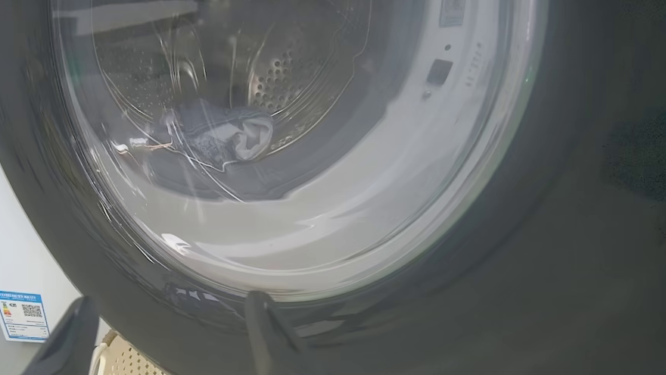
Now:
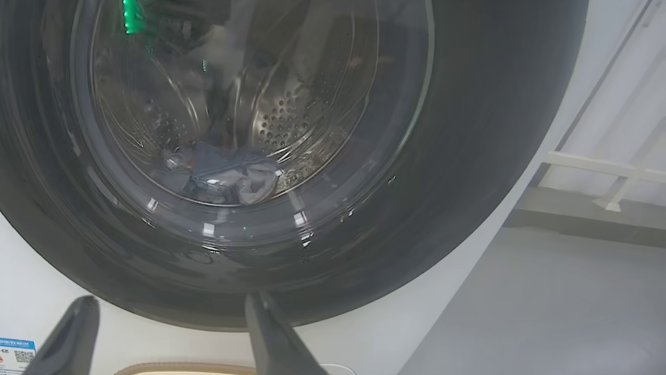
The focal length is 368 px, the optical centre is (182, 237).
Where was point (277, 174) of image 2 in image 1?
[272, 131]
